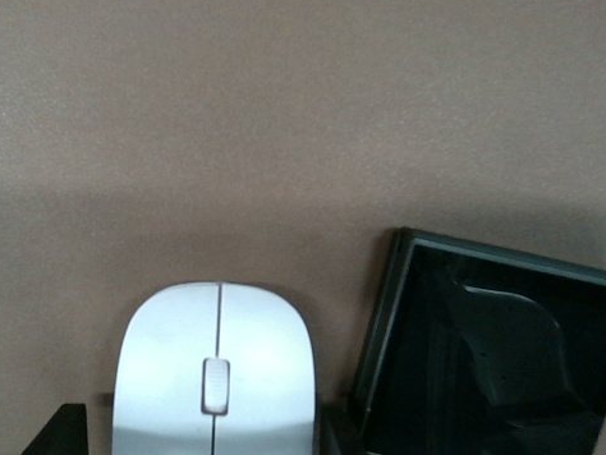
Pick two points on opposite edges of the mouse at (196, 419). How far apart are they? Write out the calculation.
True size ≈ 5.5 cm
Edge pixels: (113, 419), (313, 419)
Size in pixels = 313 − 113 = 200 px
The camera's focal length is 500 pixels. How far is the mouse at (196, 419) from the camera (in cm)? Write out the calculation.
Distance from the camera = focal length × true size / size in pixels = 500 × 5.5 / 200 = 13.8 cm
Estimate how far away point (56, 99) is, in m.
0.144
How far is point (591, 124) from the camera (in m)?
0.147
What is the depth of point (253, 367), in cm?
13.3
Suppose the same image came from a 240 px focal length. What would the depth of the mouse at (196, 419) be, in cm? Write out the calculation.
Distance from the camera = focal length × true size / size in pixels = 240 × 5.5 / 200 = 6.6 cm
